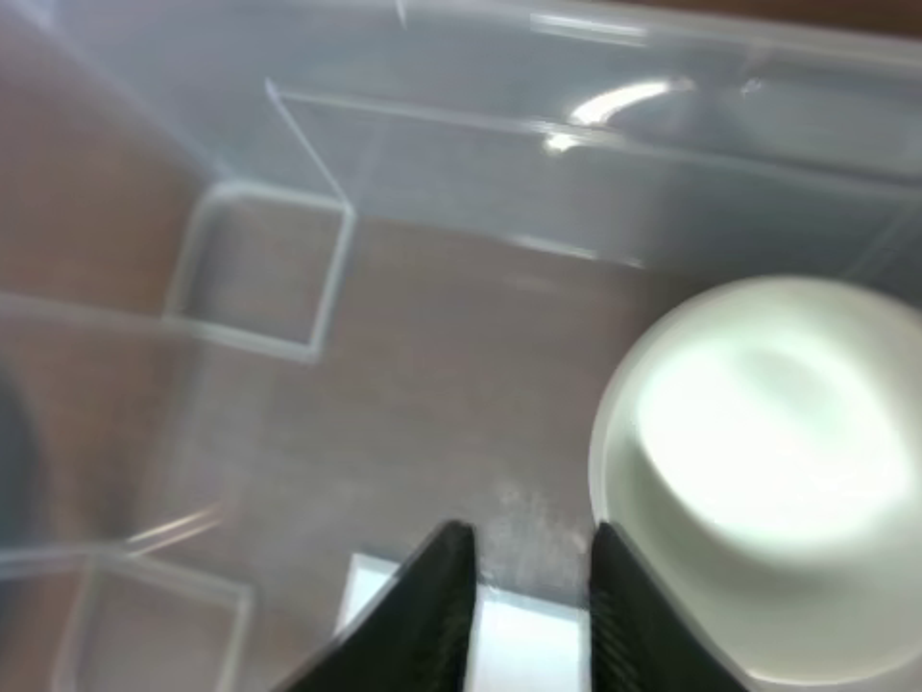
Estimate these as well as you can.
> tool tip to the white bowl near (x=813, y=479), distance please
approx. 150 mm
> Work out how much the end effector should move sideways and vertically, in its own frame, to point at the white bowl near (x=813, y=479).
96 mm to the right, then 57 mm down
